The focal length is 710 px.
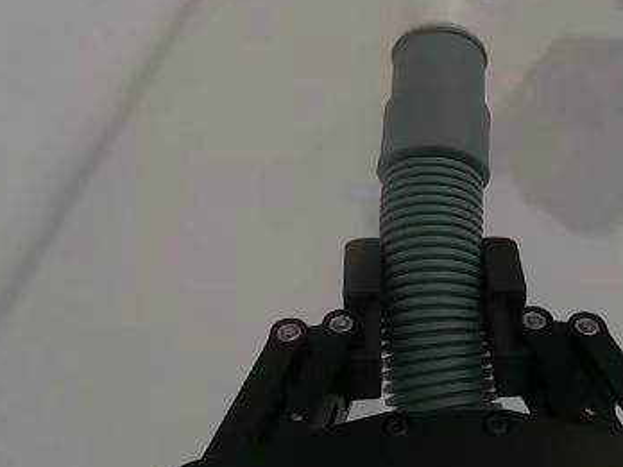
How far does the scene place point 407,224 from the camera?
162 millimetres

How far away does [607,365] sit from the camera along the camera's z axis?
0.132 metres

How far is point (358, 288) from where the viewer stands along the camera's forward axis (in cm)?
15.4

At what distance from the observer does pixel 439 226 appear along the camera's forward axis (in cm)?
16.0

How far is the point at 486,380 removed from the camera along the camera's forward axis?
14.9 cm

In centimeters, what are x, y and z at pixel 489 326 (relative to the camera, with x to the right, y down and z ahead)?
(3.8, 2.0, 14.8)

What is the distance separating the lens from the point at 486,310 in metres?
0.152

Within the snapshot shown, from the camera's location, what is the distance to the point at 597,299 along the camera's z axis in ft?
0.839

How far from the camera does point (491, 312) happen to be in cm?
15.0

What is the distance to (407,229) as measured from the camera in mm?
161

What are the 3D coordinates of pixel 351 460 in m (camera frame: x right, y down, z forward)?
(0.006, 0.033, 0.106)

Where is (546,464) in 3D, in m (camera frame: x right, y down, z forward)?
(0.034, 0.034, 0.101)
